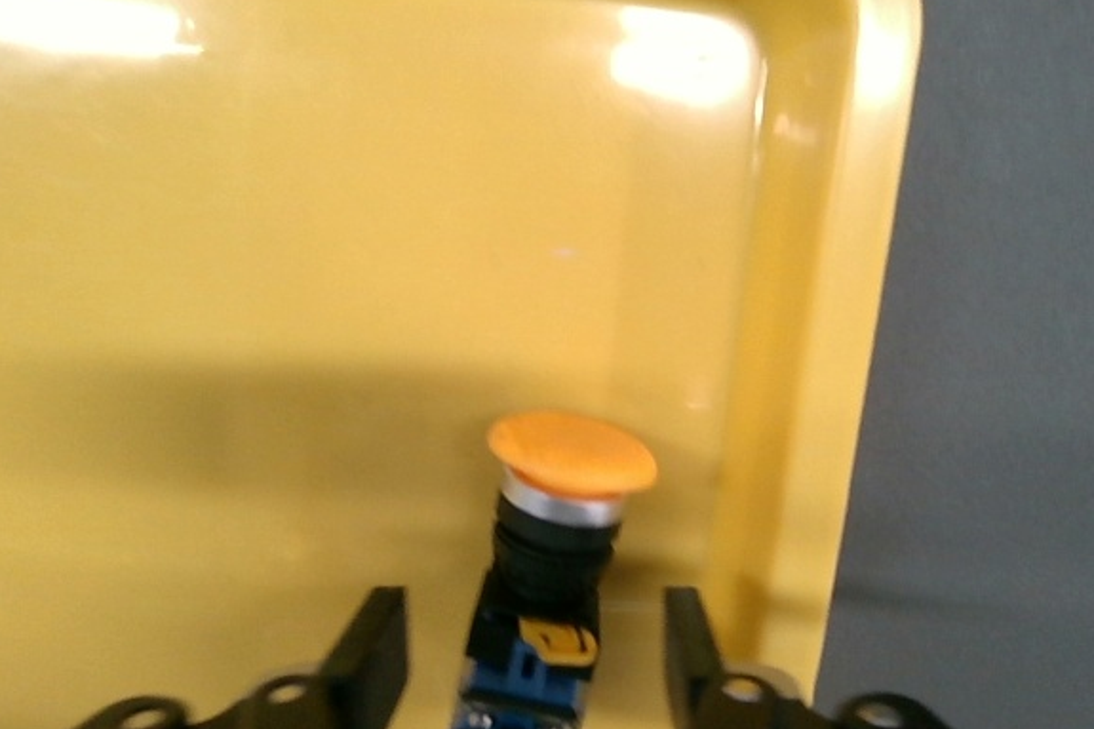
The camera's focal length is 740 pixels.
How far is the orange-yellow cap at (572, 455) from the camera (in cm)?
16.6
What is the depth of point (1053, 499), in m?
0.192
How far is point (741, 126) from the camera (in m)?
0.173
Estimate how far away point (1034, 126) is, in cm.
17.4
